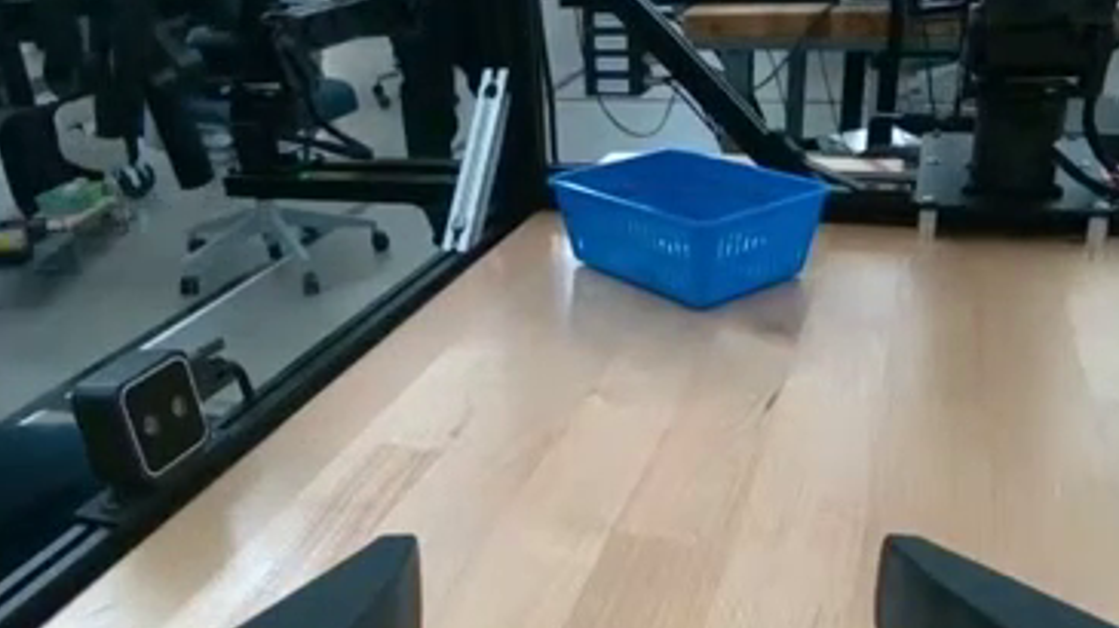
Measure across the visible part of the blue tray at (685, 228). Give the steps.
True size: about 16.9 cm
Opposite edges: (553, 193), (806, 257)
Size in the image = sqrt((806 - 553)^2 + (257 - 193)^2) = 261 px
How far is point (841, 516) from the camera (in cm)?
39.6
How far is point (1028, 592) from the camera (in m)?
0.09
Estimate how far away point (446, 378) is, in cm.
52.8
